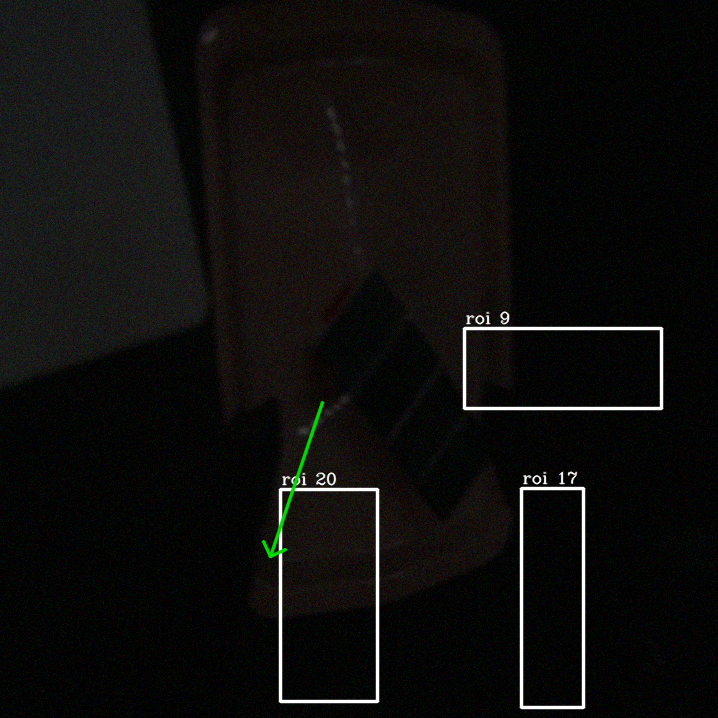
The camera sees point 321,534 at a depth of 23.5 cm.
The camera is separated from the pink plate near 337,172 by 21.6 cm.
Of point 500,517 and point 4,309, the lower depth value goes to point 4,309.
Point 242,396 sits 21.5 cm from the camera.
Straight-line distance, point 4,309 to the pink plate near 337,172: 15.7 cm.
